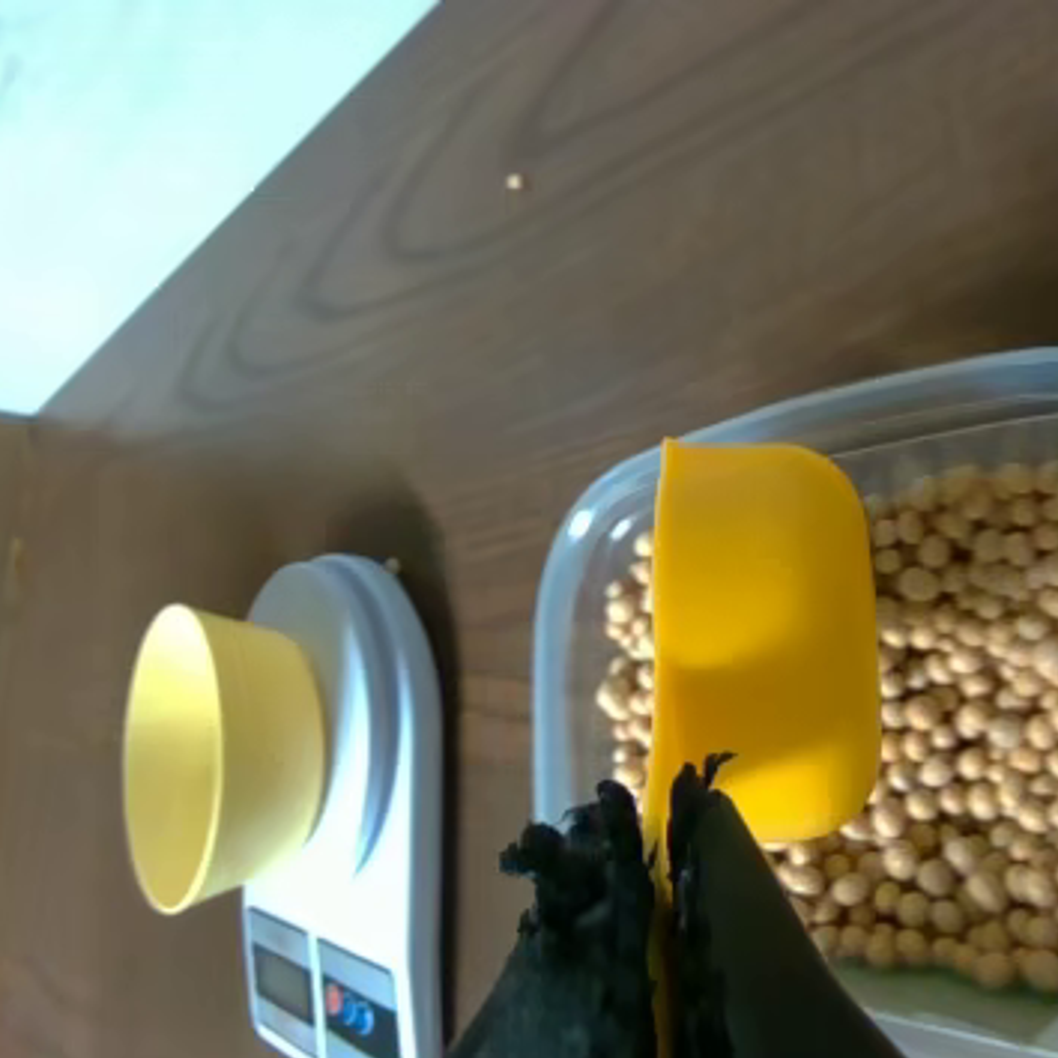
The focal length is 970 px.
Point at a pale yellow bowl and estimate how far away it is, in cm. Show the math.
Pixel: (222, 703)
Edges: (224, 620), (224, 889)
Apparent size = 889 - 620 = 269 px
True size: about 9.9 cm
Distance = focal length * true size / apparent size = 970 * 9.9 / 269 = 35.7 cm
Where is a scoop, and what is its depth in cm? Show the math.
Pixel: (760, 572)
Edges: (657, 643), (875, 649)
Apparent size = sqrt((875 - 657)^2 + (649 - 643)^2) = 218 px
True size: about 3.1 cm
Distance = focal length * true size / apparent size = 970 * 3.1 / 218 = 13.8 cm
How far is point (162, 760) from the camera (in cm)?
42.9
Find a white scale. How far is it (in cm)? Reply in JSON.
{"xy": [342, 907], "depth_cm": 39.3}
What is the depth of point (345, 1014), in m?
0.391
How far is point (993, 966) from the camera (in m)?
0.166
